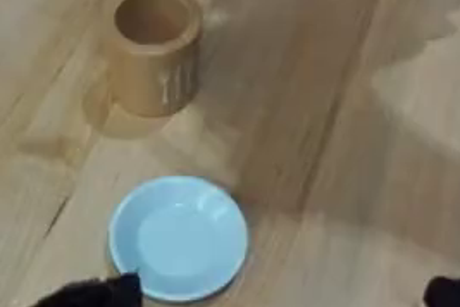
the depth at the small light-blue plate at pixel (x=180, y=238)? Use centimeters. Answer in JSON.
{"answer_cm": 36.3}
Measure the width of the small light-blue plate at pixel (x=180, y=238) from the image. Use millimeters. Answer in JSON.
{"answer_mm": 79}
